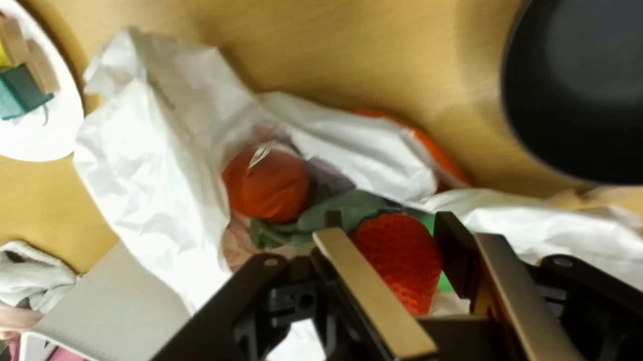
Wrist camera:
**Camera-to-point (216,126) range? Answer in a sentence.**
From the lens, point (216,126) is about 318 millimetres away.

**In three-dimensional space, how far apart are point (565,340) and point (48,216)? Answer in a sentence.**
The direct distance between point (565,340) and point (48,216) works out to 625 millimetres.

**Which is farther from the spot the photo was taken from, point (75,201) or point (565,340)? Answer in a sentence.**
Between point (75,201) and point (565,340), the more distant from the lens is point (75,201).

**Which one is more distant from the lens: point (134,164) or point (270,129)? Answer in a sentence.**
Of point (134,164) and point (270,129), the one sitting further away is point (270,129).

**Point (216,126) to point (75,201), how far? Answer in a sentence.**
The segment joining point (216,126) and point (75,201) has a length of 299 millimetres.

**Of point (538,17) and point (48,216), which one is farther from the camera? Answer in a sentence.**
For point (48,216) versus point (538,17), the deeper object is point (48,216).

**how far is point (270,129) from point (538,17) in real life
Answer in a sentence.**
A string stretched from point (538,17) to point (270,129) would measure 212 millimetres.

